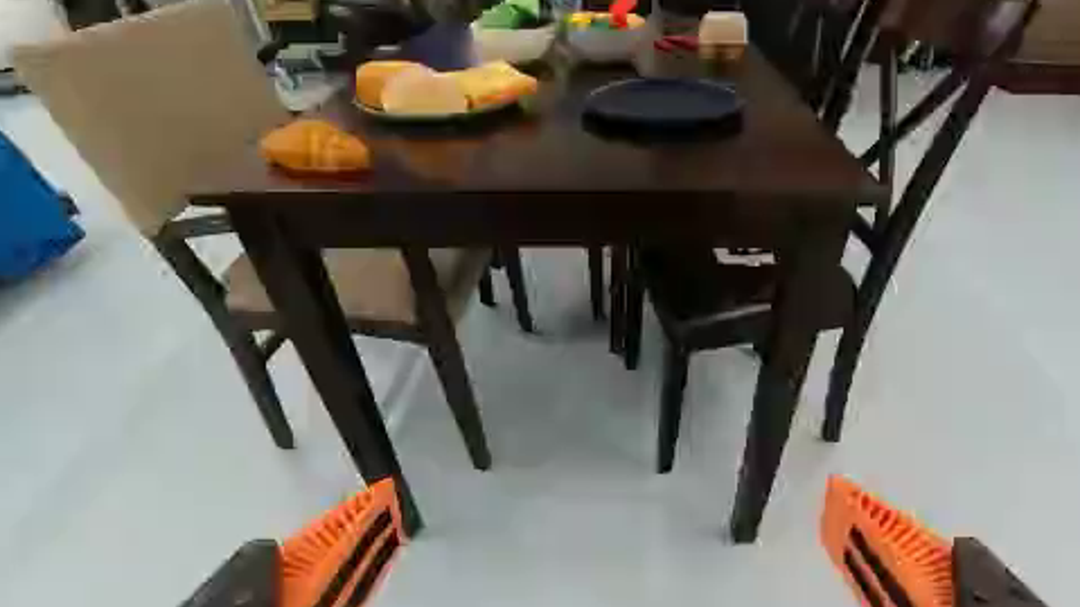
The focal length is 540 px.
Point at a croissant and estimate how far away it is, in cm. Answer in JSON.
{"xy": [316, 147], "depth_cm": 62.2}
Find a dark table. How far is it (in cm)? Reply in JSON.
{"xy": [544, 161], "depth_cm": 66.6}
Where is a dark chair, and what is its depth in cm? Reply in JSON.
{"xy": [959, 25], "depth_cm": 78.1}
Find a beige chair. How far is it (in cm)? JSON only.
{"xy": [165, 107], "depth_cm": 85.9}
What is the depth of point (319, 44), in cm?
378.8
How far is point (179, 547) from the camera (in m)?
1.104
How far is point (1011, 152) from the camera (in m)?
2.777
